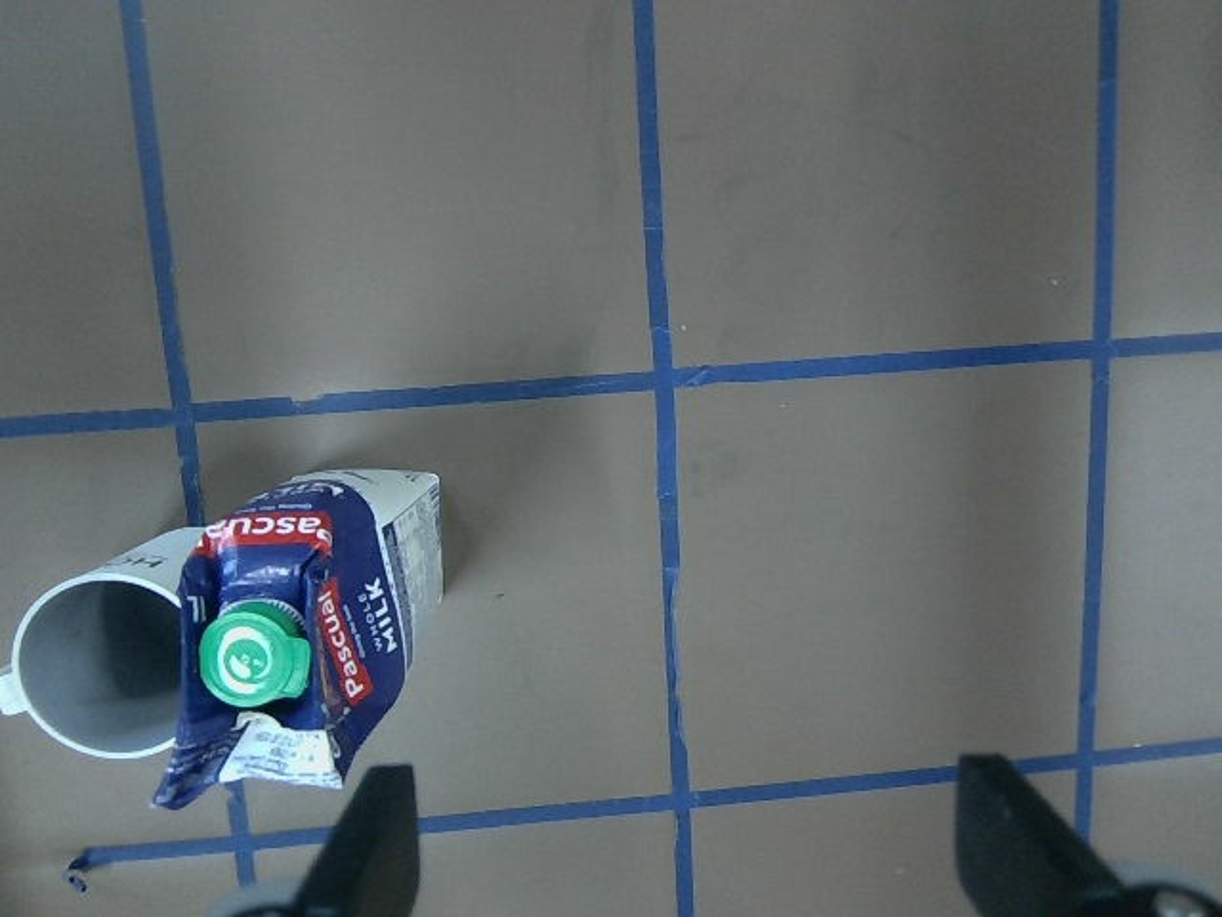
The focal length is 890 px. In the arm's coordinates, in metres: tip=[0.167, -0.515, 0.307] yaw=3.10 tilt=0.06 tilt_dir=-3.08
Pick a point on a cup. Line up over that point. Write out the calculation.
Cup: at (96, 673)
Going straight down, the gripper lands at: (606, 508)
Gap right in the image: about -0.240 m
Gap up in the image: about -0.063 m
Image right, in the arm's axes = (cos(yaw), sin(yaw)) = (cos(3.10), sin(3.10)) = (-0.999, 0.042)
Image up, in the arm's axes = (-sin(yaw), cos(yaw)) = (-0.042, -0.999)
Move = gap right * image right + gap up * image up = -0.240 * (-0.999, 0.042) + (-0.063) * (-0.042, -0.999) = (0.242, 0.053) m
Goal = tip + move = (0.167, -0.515) + (0.242, 0.053) = (0.409, -0.462) m
Distance to move = sqrt(0.242^2 + 0.053^2) = 0.248 m
Lined up already (within 0.02 m)? 0.248 >= 0.02, so no
